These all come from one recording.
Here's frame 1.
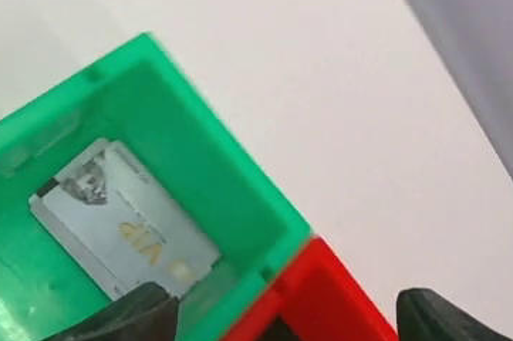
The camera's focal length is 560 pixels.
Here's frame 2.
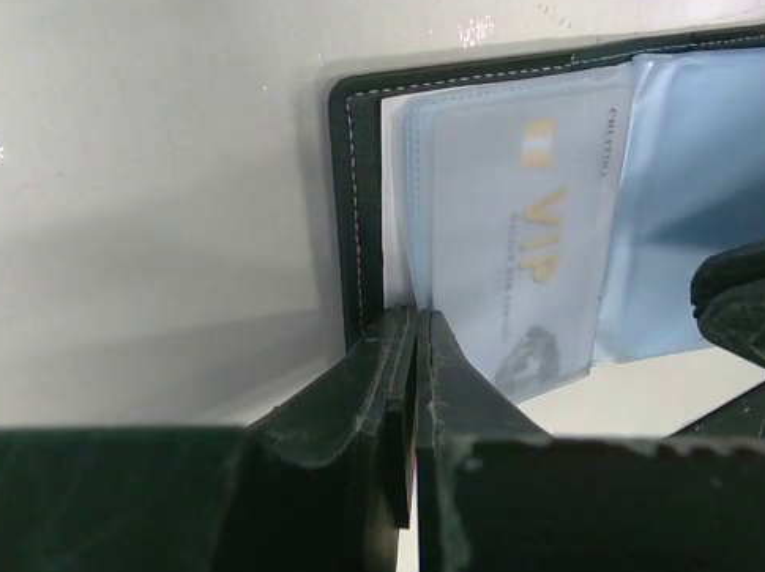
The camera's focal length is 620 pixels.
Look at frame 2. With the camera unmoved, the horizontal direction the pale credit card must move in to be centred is left.
